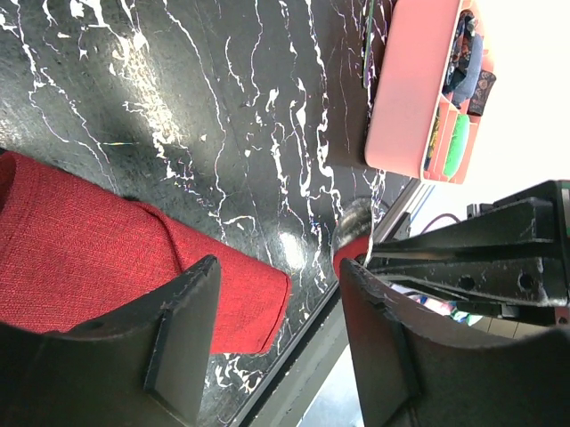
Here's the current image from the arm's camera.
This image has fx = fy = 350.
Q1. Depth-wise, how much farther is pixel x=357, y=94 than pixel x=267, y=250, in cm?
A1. 6.8

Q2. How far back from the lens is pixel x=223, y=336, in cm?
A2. 29.3

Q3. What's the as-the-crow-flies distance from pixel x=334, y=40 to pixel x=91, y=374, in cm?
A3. 37.1

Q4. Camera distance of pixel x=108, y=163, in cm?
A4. 20.3

